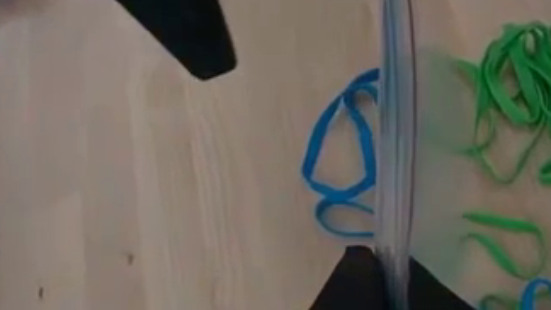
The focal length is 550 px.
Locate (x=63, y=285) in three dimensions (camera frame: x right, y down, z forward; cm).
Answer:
(-13.2, 8.2, 35.9)

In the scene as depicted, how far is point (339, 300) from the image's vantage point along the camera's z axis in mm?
79

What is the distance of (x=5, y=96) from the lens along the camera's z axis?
0.441 meters

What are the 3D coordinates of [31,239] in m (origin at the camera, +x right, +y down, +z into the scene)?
(-0.161, 0.057, 0.383)

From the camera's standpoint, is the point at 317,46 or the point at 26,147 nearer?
the point at 317,46

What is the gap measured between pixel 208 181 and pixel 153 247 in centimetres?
5.1

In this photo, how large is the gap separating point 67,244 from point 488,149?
267mm

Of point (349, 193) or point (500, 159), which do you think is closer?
point (500, 159)

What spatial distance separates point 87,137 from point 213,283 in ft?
0.483

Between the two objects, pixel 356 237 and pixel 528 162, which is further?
pixel 356 237

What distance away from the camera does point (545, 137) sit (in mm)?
253

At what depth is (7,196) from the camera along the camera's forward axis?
40.7cm

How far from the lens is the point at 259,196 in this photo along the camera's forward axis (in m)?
0.315

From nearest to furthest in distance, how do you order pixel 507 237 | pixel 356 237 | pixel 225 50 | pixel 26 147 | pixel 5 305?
pixel 225 50, pixel 507 237, pixel 356 237, pixel 5 305, pixel 26 147

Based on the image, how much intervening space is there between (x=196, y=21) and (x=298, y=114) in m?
0.231

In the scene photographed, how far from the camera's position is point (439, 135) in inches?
10.96

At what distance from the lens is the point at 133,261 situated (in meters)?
0.340

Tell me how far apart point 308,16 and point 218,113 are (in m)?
0.081

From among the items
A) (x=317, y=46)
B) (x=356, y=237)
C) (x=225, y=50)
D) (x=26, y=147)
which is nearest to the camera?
(x=225, y=50)

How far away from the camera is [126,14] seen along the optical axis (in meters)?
0.411

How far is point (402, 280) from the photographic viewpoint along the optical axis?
8.6 cm

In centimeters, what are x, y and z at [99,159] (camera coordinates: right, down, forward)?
(-11.5, 0.3, 37.8)
